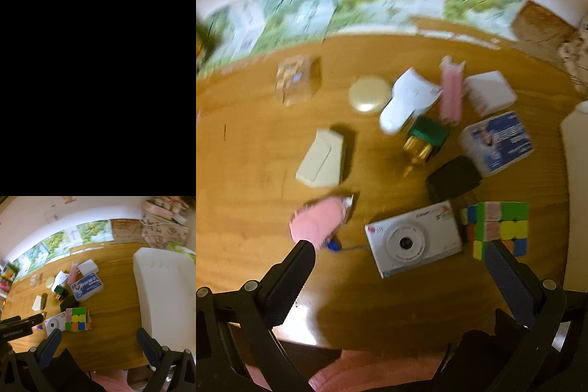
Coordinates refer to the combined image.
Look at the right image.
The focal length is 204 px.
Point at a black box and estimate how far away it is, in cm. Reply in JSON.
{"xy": [453, 179], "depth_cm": 20.5}
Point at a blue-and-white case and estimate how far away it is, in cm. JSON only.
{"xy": [497, 143], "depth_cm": 20.5}
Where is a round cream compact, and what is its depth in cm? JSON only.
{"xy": [369, 95], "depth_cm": 22.2}
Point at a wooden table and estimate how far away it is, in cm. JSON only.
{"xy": [232, 194], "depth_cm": 20.3}
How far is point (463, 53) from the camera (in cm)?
26.8
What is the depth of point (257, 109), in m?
0.23
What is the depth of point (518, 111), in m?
0.26
